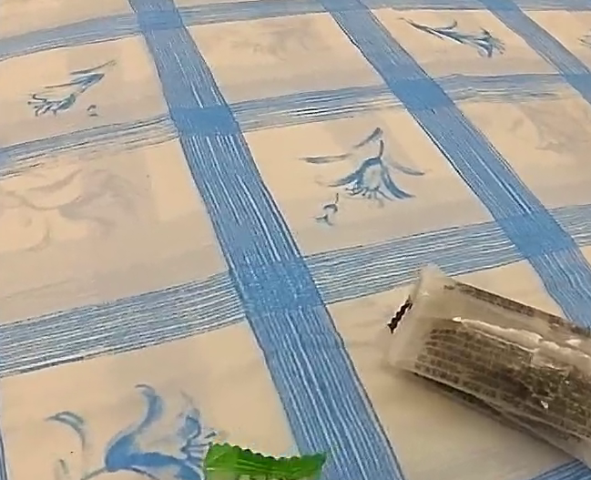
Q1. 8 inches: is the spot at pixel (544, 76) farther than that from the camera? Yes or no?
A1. Yes.

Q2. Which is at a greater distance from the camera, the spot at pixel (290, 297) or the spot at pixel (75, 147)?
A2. spot at pixel (75, 147)

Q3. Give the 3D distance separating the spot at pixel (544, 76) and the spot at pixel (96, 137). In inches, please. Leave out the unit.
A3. 10.3

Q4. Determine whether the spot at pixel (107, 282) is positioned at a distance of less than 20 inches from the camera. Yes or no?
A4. Yes.

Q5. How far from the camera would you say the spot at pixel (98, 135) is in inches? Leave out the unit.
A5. 12.3

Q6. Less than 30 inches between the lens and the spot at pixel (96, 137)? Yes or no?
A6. Yes.

